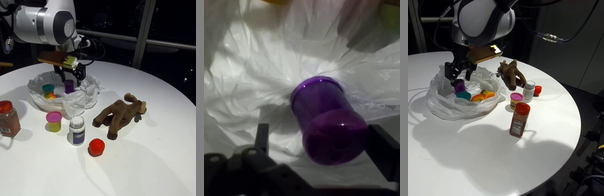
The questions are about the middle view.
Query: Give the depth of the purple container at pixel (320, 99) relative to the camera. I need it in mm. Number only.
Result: 171
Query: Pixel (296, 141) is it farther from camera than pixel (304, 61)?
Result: yes
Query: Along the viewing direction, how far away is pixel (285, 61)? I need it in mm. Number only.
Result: 184
